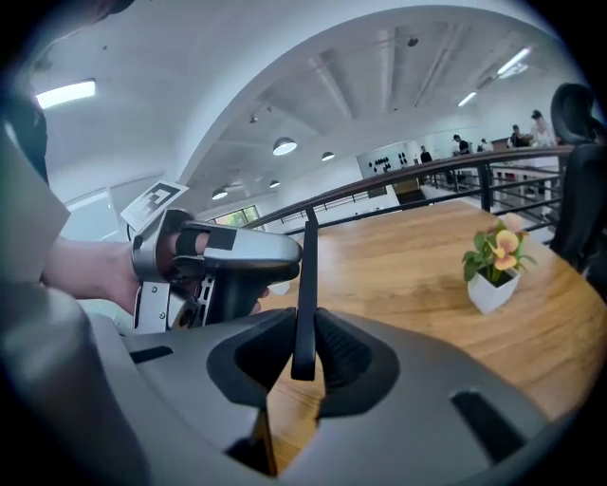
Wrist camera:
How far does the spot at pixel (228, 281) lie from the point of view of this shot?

Looking through the camera, the spot at pixel (228, 281) is about 13 centimetres away.

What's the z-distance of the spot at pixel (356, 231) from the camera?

The range from the camera to the spot at pixel (356, 231) is 70 centimetres.

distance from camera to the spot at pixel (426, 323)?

In camera coordinates, the spot at pixel (426, 323) has a depth of 18 centimetres.

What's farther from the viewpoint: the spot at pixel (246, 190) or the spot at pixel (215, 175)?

For the spot at pixel (246, 190) versus the spot at pixel (215, 175), the deeper object is the spot at pixel (246, 190).

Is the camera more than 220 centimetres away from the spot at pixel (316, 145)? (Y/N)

Y

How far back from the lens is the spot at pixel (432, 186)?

The distance between the camera and the spot at pixel (432, 186) comes out to 344 centimetres.

